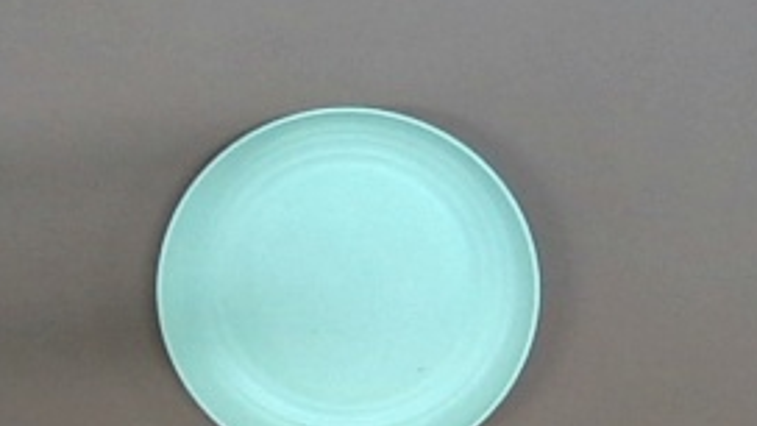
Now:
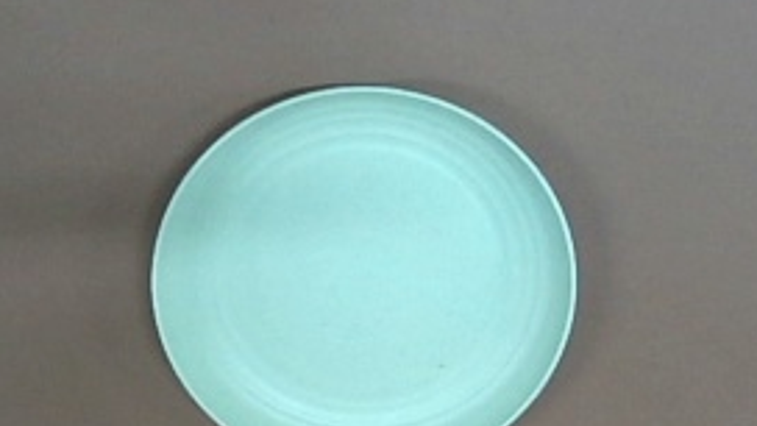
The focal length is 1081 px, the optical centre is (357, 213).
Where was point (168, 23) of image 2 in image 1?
[172, 59]
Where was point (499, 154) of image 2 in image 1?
[466, 169]
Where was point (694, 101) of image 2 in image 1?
[638, 120]
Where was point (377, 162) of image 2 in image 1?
[357, 180]
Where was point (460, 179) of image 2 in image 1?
[432, 194]
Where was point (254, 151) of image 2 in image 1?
[248, 171]
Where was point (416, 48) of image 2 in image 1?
[390, 77]
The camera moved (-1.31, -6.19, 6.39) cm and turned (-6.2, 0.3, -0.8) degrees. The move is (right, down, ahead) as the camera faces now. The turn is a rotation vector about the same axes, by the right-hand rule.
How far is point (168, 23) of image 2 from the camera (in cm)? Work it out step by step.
Match in image 1: (172, 59)
Lens distortion: small
Corrected for the turn = (172, 59) rotated by (6.2, -0.3, 0.8) degrees = (165, -66)
Shift in y = -66 − 23 = -89 px
Pixels from centre = -66 − 213 = -279 px
Depth = (focal length × move down − pixels from centre × move ahead) ÷ shift = (1081 × (-6.19) − (-279) × 6.39) ÷ (-89) = (-6691.39 − (-1782.81)) ÷ (-89) = -4908.58 ÷ (-89) = 55.2 cm
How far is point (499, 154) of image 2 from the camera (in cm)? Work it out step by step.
Match in image 1: (466, 169)
Lens distortion: small
Corrected for the turn = (466, 169) rotated by (6.2, -0.3, 0.8) degrees = (463, 52)
Shift in y = 52 − 154 = -102 px
Pixels from centre = 52 − 213 = -161 px
Depth = (focal length × move down − pixels from centre × move ahead) ÷ shift = (1081 × (-6.19) − (-161) × 6.39) ÷ (-102) = (-6691.39 − (-1028.79)) ÷ (-102) = -5662.6 ÷ (-102) = 55.5 cm
